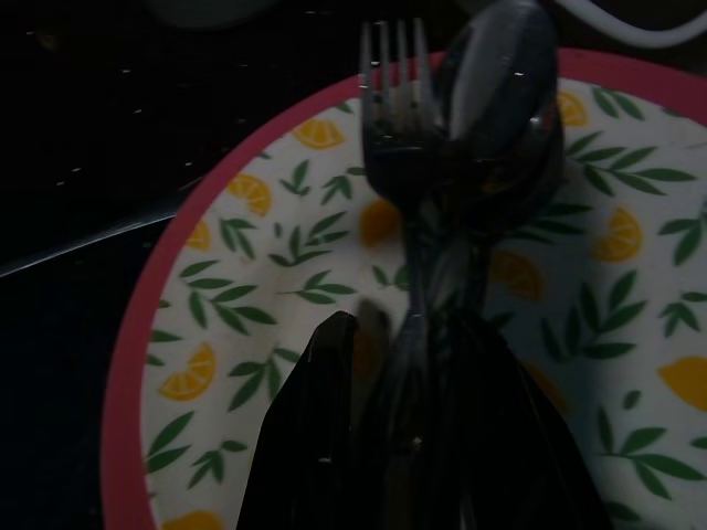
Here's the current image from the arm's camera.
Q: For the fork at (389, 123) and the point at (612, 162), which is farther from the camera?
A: point at (612, 162)
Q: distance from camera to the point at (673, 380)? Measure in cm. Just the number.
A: 11.7
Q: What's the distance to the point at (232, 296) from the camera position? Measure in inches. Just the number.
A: 5.8
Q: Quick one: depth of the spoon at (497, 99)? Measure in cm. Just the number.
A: 10.5
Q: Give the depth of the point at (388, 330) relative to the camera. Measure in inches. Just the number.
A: 5.3
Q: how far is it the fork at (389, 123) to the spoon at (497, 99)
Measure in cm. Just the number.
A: 2.6
